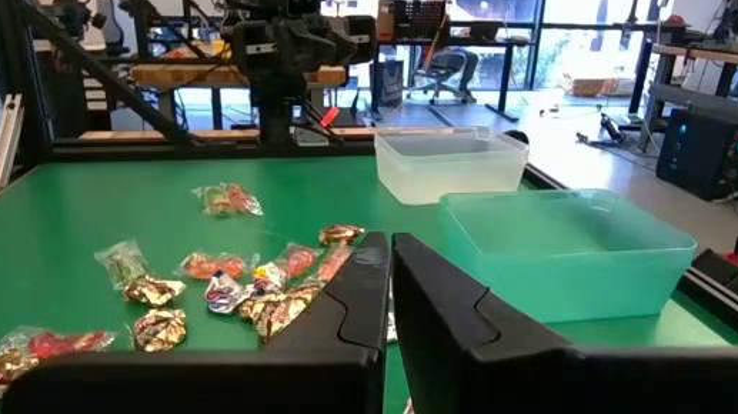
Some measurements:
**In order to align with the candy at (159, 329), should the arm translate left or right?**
Left

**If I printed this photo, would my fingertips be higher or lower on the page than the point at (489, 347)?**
Higher

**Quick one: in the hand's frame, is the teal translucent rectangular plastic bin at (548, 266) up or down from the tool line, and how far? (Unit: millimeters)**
Down by 124 millimeters

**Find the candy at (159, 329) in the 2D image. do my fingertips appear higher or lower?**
Higher

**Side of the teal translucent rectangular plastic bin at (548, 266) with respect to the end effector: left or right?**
Right

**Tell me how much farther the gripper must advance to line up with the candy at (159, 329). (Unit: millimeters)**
Approximately 178 millimeters

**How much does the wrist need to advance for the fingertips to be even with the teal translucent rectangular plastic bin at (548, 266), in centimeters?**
Approximately 20.4 centimeters

